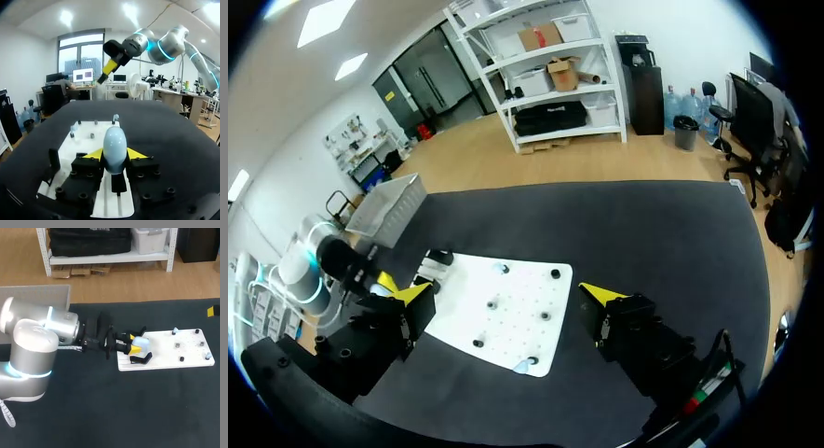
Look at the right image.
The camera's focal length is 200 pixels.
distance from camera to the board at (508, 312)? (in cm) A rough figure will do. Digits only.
25
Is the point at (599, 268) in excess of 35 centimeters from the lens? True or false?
false
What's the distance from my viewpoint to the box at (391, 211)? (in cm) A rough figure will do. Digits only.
47
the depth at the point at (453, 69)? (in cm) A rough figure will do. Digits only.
284
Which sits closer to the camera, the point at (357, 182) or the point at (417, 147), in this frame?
point at (357, 182)
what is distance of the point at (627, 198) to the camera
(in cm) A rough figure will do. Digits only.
30
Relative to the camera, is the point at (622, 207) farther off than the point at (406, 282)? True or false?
false
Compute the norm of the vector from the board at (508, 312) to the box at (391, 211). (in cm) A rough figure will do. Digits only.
42
